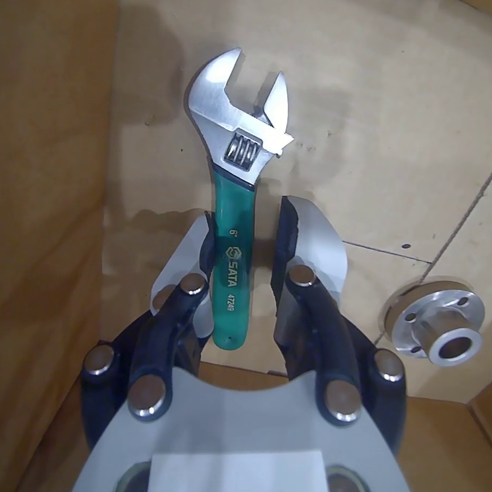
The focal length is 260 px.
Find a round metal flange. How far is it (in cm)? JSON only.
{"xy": [432, 324], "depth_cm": 14.4}
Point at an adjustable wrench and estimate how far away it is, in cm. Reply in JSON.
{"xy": [233, 246], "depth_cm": 12.6}
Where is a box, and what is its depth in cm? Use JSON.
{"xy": [401, 80], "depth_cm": 10.3}
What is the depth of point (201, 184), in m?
0.123
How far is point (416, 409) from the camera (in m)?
0.190
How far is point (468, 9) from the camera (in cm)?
9.1
